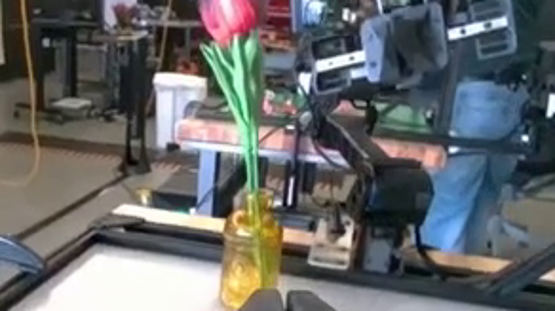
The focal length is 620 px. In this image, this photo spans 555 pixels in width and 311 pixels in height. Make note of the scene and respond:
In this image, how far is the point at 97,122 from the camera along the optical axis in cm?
565.8

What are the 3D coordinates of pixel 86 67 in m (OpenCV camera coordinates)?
(-1.791, -0.819, 5.735)

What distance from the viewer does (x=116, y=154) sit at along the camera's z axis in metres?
4.808

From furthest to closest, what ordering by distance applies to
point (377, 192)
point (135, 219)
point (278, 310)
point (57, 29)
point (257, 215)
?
point (57, 29) → point (135, 219) → point (377, 192) → point (257, 215) → point (278, 310)

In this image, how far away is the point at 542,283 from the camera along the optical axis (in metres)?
0.764

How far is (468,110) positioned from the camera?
70.69 inches

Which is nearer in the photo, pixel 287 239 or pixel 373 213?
pixel 373 213

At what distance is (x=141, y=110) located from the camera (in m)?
4.656

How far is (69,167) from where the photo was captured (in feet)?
14.114

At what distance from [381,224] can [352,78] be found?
213 mm

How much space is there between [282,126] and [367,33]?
1255mm

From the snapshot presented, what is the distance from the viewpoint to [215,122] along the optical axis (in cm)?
185.8

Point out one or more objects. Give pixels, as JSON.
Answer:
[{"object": "person", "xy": [489, 110]}]

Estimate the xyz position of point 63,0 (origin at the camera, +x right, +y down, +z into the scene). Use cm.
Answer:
(-187.3, -134.4, 538.9)

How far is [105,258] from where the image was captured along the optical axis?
74.3 centimetres

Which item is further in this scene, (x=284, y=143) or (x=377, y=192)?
(x=284, y=143)

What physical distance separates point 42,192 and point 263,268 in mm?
3422

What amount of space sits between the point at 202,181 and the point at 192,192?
1.724ft
